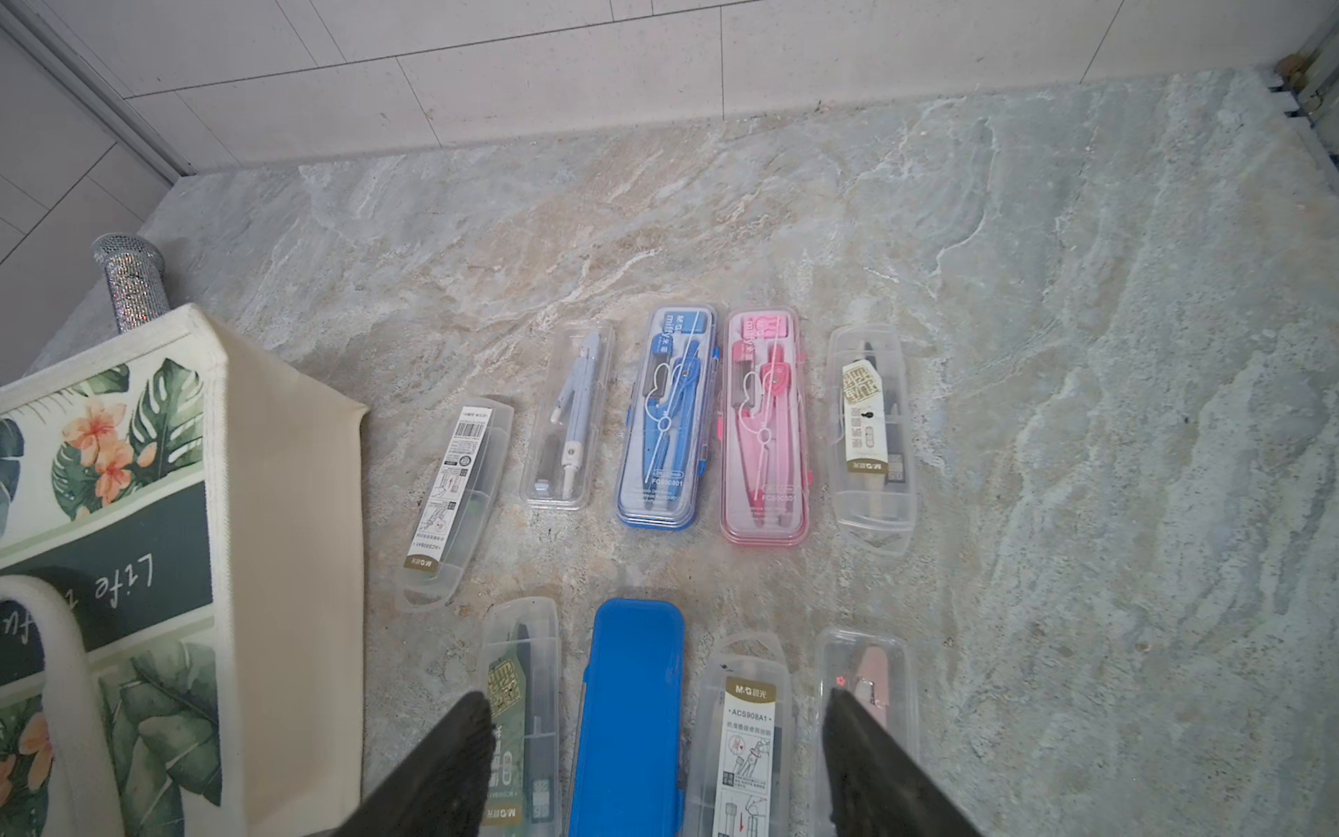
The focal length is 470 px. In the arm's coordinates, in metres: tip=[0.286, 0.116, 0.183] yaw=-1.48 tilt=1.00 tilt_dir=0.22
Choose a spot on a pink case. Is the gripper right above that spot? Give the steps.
Pink case: pixel (760, 423)
Going straight down, the gripper lands at: (716, 719)
Offset right in the image ≈ 0.038 m
Offset up in the image ≈ 0.152 m
Image right, in the arm's axes = (cos(yaw), sin(yaw)) = (cos(-1.48), sin(-1.48)) = (0.091, -0.996)
Image up, in the arm's axes = (-sin(yaw), cos(yaw)) = (0.996, 0.091)
Move = offset right · image right + offset up · image up = 0.038 · (0.091, -0.996) + 0.152 · (0.996, 0.091) = (0.155, -0.024) m
New position = tip + move = (0.286, 0.116) + (0.155, -0.024) = (0.441, 0.092) m
Length of the move = √(0.155² + (-0.024)²) = 0.157 m
Lined up (within 0.02 m)? 0.157 ≥ 0.02, so no
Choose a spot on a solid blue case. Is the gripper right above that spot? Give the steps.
Solid blue case: pixel (625, 789)
Going straight down, the gripper lands at: (716, 719)
Offset right in the image ≈ -0.046 m
Offset up in the image ≈ -0.029 m
Image right, in the arm's axes = (cos(yaw), sin(yaw)) = (cos(-1.48), sin(-1.48)) = (0.091, -0.996)
Image up, in the arm's axes = (-sin(yaw), cos(yaw)) = (0.996, 0.091)
Move = offset right · image right + offset up · image up = -0.046 · (0.091, -0.996) + (-0.029) · (0.996, 0.091) = (-0.033, 0.043) m
New position = tip + move = (0.286, 0.116) + (-0.033, 0.043) = (0.253, 0.159) m
Length of the move = √((-0.033)² + 0.043²) = 0.054 m
Lined up (within 0.02 m)? 0.054 ≥ 0.02, so no
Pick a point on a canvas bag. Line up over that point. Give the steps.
Canvas bag: pixel (183, 475)
Going straight down, the gripper lands at: (716, 719)
Offset right in the image ≈ -0.269 m
Offset up in the image ≈ 0.102 m
Image right, in the arm's axes = (cos(yaw), sin(yaw)) = (cos(-1.48), sin(-1.48)) = (0.091, -0.996)
Image up, in the arm's axes = (-sin(yaw), cos(yaw)) = (0.996, 0.091)
Move = offset right · image right + offset up · image up = -0.269 · (0.091, -0.996) + 0.102 · (0.996, 0.091) = (0.077, 0.277) m
New position = tip + move = (0.286, 0.116) + (0.077, 0.277) = (0.363, 0.393) m
Length of the move = √(0.077² + 0.277²) = 0.288 m
Lined up to begin with (within 0.02 m)? 0.288 ≥ 0.02, so no
